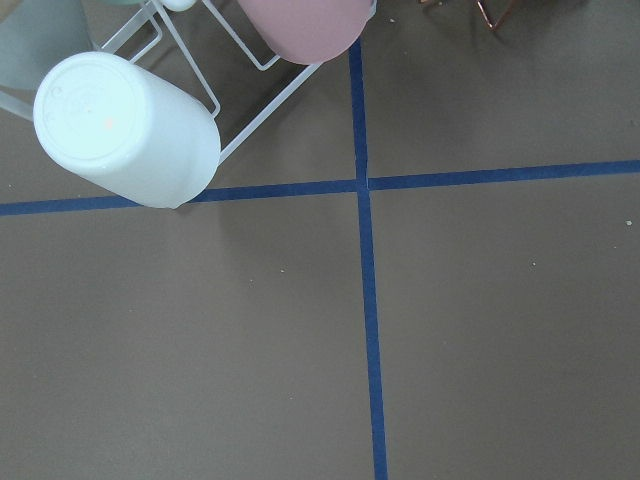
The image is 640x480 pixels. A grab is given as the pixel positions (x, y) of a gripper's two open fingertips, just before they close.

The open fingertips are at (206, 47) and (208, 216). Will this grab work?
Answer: No

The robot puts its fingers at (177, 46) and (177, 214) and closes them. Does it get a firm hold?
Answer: No

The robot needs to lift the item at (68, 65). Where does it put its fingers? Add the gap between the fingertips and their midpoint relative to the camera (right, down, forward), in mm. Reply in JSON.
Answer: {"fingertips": [[95, 202], [168, 60]], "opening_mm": 83, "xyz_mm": [-97, -57, 240]}

